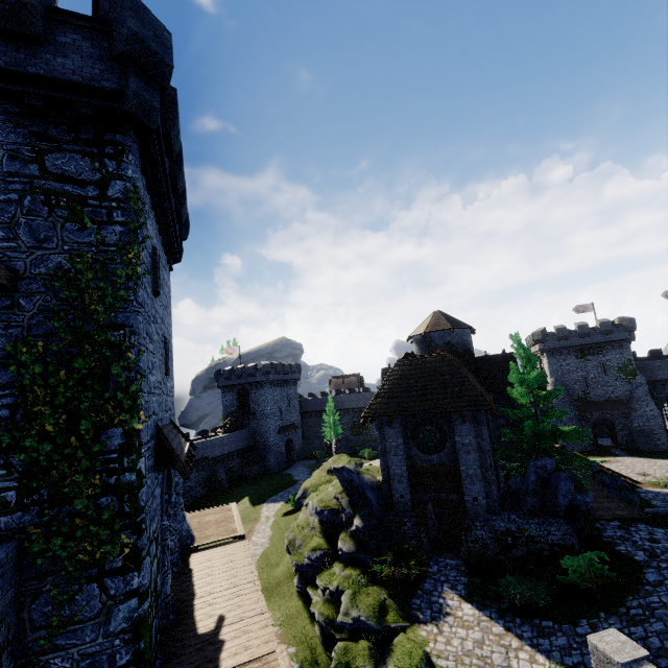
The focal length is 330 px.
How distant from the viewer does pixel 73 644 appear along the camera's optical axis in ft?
22.2

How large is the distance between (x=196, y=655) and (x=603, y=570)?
48.2ft

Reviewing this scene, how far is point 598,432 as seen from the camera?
5162cm

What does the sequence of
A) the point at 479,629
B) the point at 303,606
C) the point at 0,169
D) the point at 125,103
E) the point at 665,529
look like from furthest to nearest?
1. the point at 303,606
2. the point at 665,529
3. the point at 479,629
4. the point at 125,103
5. the point at 0,169

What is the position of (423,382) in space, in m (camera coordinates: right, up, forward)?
(5.19, -2.82, 19.41)

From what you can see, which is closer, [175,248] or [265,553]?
[175,248]

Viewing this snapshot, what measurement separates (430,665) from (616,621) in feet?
21.4

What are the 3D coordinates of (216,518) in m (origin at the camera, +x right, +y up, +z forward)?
(-6.26, -9.82, 17.81)

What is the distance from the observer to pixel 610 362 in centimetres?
4550

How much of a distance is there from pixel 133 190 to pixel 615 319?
60048 millimetres

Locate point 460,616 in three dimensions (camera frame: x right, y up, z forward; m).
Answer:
(5.17, -11.50, 13.61)

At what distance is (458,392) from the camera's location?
1814cm

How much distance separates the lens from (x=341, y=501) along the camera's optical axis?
1942 centimetres

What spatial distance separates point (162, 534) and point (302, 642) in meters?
10.9

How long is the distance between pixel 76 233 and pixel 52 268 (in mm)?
1053

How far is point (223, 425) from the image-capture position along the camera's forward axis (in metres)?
52.2

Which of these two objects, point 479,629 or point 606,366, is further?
point 606,366

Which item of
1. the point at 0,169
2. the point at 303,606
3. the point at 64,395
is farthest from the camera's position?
the point at 303,606

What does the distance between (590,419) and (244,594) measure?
5172 centimetres

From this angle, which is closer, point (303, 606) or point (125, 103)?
point (125, 103)

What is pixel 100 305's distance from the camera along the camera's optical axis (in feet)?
25.9

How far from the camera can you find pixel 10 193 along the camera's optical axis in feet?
25.5

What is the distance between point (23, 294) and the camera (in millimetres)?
7512
